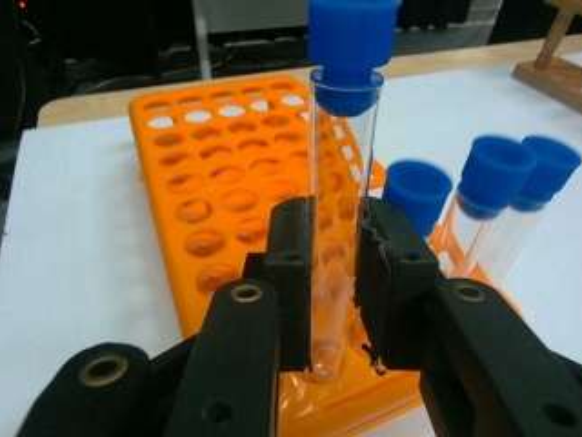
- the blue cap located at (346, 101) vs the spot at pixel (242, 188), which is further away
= spot at pixel (242, 188)
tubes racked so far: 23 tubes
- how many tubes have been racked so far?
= 23 tubes
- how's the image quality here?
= a bit soft and grainy
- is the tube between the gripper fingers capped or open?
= it's capped with a blue stopper.
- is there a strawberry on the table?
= no, there's no strawberry in view.
